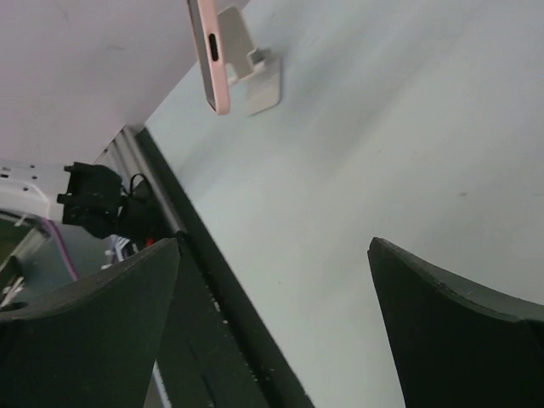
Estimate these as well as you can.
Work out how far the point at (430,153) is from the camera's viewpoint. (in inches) 13.9 inches.
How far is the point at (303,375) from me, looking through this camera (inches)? 13.3 inches.
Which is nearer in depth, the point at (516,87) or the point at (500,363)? The point at (500,363).
